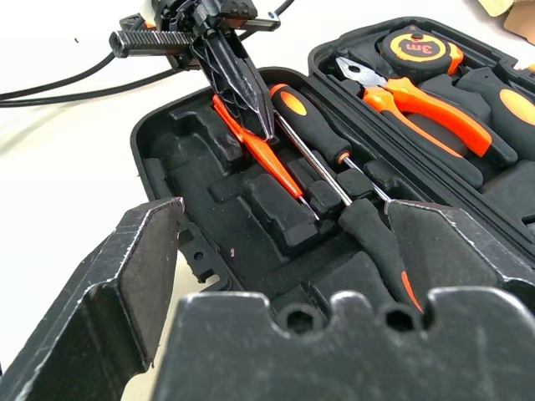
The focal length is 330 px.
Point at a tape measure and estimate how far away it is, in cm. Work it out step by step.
Position in the image: (416, 54)
Endpoints: (384, 40), (454, 73)
Apparent size = √((454 − 384)² + (73 − 40)²) = 77 px
True size ≈ 6.4 cm
Distance from the camera = focal length × true size / apparent size = 330 × 6.4 / 77 = 27.4 cm
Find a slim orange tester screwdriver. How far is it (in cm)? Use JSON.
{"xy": [261, 150], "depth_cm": 21.4}
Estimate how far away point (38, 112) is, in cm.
27.2
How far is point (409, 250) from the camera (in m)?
0.091
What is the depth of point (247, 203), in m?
0.210
